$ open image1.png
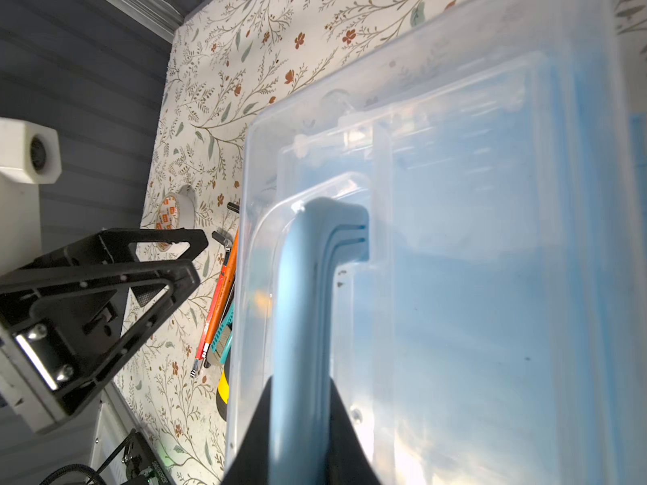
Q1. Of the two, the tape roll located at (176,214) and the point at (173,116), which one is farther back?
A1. The point at (173,116)

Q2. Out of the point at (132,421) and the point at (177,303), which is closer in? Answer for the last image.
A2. The point at (177,303)

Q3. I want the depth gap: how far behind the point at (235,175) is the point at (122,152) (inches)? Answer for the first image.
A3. Approx. 7.1 inches

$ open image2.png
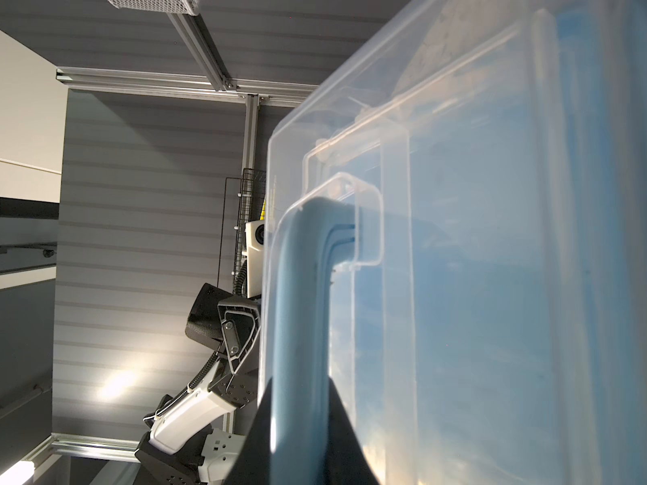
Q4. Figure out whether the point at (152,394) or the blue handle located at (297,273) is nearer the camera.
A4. The blue handle located at (297,273)

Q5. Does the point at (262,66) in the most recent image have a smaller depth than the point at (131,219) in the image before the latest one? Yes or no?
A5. No

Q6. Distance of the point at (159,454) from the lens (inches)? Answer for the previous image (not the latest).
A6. Approx. 15.7 inches

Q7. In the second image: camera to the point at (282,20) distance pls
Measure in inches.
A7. Approx. 20.4 inches

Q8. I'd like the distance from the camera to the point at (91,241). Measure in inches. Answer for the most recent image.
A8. Approx. 29.4 inches

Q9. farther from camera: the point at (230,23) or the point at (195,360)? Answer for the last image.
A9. The point at (195,360)

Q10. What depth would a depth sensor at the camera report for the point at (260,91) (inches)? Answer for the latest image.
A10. Approx. 29.5 inches

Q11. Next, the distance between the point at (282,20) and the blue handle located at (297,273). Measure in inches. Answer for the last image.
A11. Approx. 24.2 inches

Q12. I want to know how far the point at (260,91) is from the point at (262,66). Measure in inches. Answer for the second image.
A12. Approx. 3.4 inches

